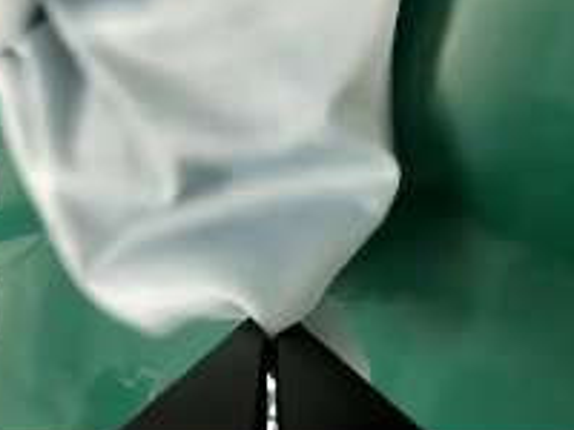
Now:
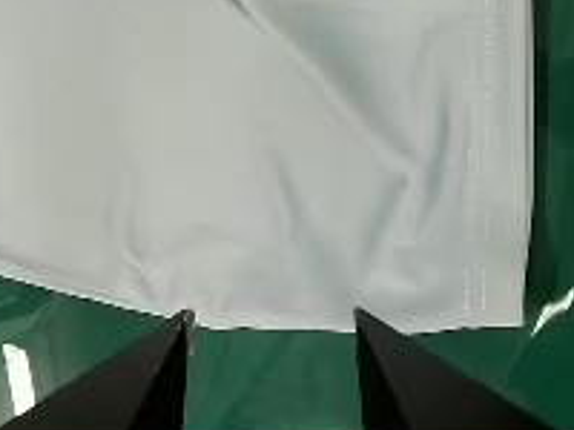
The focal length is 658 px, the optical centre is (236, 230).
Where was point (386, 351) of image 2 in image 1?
on the gripper
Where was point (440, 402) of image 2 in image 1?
on the gripper
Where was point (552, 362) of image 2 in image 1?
out of view
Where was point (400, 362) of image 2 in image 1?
on the gripper
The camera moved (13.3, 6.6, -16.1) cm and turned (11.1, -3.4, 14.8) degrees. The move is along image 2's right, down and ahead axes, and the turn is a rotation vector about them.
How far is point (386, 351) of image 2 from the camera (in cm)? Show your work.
Same point in image 1: it moves with the camera, so can't triangulate
Depth ≈ 13.7 cm
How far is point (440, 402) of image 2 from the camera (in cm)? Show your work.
Same point in image 1: it moves with the camera, so can't triangulate
Depth ≈ 11.2 cm
